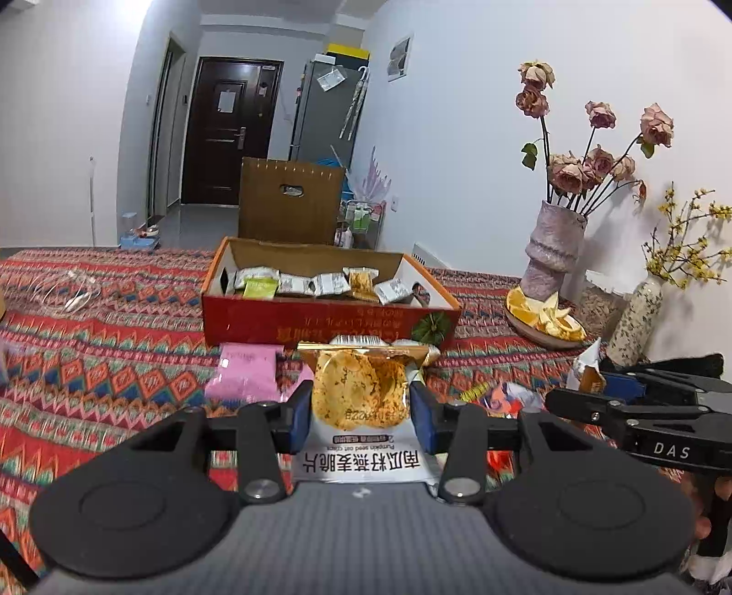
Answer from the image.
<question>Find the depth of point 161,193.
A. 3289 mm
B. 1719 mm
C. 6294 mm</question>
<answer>A.</answer>
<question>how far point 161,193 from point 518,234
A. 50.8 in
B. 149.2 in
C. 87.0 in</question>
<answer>B.</answer>
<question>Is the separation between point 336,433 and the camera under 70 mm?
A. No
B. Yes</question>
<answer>A.</answer>
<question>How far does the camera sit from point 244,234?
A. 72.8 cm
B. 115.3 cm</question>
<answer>B.</answer>
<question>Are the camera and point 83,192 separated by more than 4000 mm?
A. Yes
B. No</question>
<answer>B.</answer>
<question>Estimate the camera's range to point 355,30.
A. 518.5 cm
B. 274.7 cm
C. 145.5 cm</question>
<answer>B.</answer>
